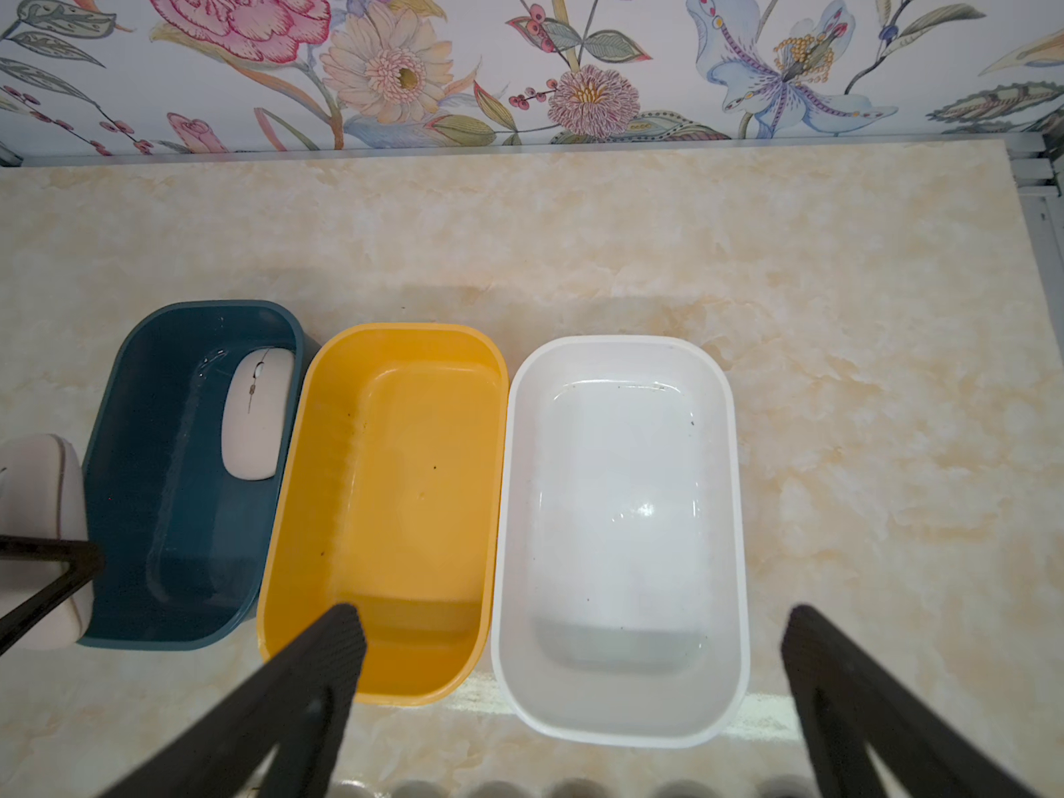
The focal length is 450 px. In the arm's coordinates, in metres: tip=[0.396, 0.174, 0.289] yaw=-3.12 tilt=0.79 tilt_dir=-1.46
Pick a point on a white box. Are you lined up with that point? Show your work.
White box: at (731, 482)
Going straight down, the gripper lands at: (603, 571)
Gap right in the image ≈ 0.090 m
Gap up in the image ≈ 0.058 m
Image right, in the arm's axes = (cos(yaw), sin(yaw)) = (cos(-3.12), sin(-3.12)) = (-1.000, -0.022)
Image up, in the arm's axes = (-sin(yaw), cos(yaw)) = (0.022, -1.000)
Move = gap right * image right + gap up * image up = 0.090 * (-1.000, -0.022) + 0.058 * (0.022, -1.000) = (-0.089, -0.060) m
Target = tip + move = (0.396, 0.174) + (-0.089, -0.060) = (0.307, 0.114) m
Distance to move = sqrt((-0.089)^2 + (-0.060)^2) = 0.107 m
Lined up (within 0.02 m)? 0.107 >= 0.02, so no
